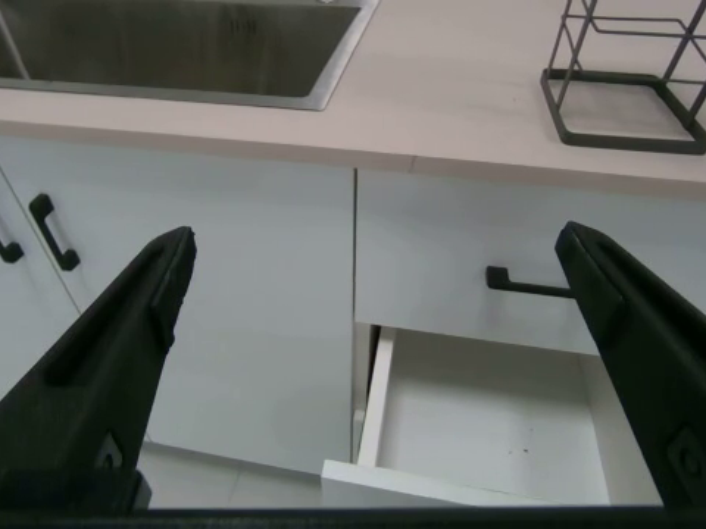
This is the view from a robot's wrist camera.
What is the true 3D distance from the open drawer at column 494, row 426 to the spot at column 128, row 406? Reply in plain English.
The direct distance between the open drawer at column 494, row 426 and the spot at column 128, row 406 works out to 631 mm.
Which one is closer up, the open drawer at column 494, row 426 or the spot at column 128, row 406? Reply in plain English.
Comparing the open drawer at column 494, row 426 with the spot at column 128, row 406, the nearer to the camera is the spot at column 128, row 406.
how far the spot at column 619, row 372 from the spot at column 322, row 28
Reply in plain English.
The Euclidean distance from the spot at column 619, row 372 to the spot at column 322, row 28 measures 756 mm.
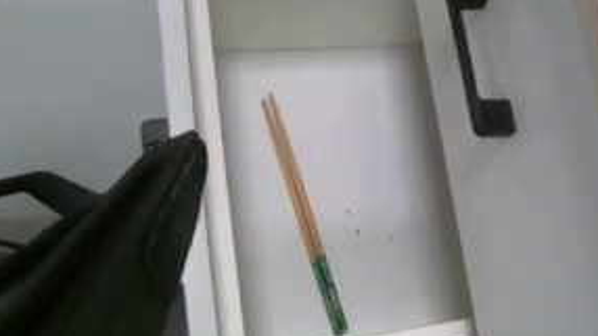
What is the true 3D distance from the spot at column 105, row 86 to the open white drawer at column 364, row 109? Reply in plain English.
The direct distance between the spot at column 105, row 86 and the open white drawer at column 364, row 109 works out to 491 mm.
Which one is closer up, the open white drawer at column 364, row 109 or the spot at column 542, row 178? Reply in plain English.
Comparing the open white drawer at column 364, row 109 with the spot at column 542, row 178, the nearer to the camera is the spot at column 542, row 178.
how far the spot at column 266, row 69 from the spot at column 293, row 149
Reply in plain English.
The Euclidean distance from the spot at column 266, row 69 to the spot at column 293, row 149 measures 83 mm.
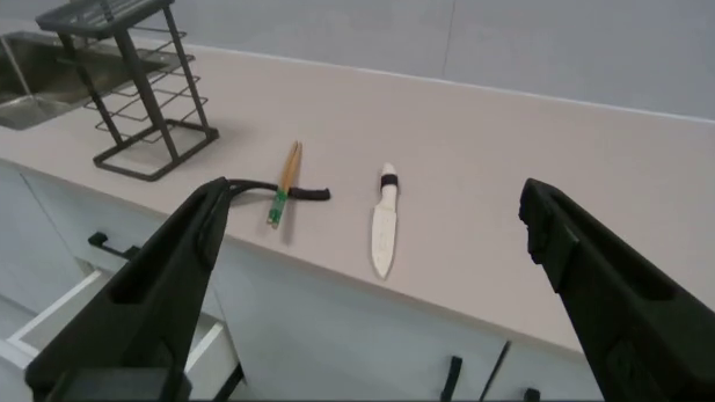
What is the true 3D distance from the spot at column 122, row 351 to the spot at column 225, row 338? Reply in plain English.
The direct distance between the spot at column 122, row 351 and the spot at column 225, row 338 works out to 651 mm.
Which one is closer up, the spot at column 388, row 58 or the chopsticks at column 285, row 181? Reply in plain English.
Comparing the spot at column 388, row 58 with the chopsticks at column 285, row 181, the nearer to the camera is the chopsticks at column 285, row 181.
how far the spot at column 389, row 358 from the chopsticks at column 285, row 181
Reply in plain English.
The Euclidean distance from the spot at column 389, row 358 to the chopsticks at column 285, row 181 measures 261 mm.
